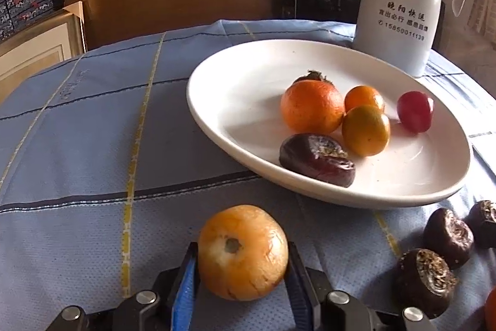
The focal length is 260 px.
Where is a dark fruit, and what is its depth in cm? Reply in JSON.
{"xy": [318, 159], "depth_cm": 14.0}
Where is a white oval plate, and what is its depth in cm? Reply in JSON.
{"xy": [229, 109], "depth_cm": 20.6}
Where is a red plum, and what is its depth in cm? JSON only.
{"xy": [415, 111], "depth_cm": 18.1}
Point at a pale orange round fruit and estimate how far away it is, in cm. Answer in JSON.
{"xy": [243, 252], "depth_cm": 9.8}
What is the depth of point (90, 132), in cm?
21.0
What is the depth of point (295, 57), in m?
0.275
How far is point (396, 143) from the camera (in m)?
0.189
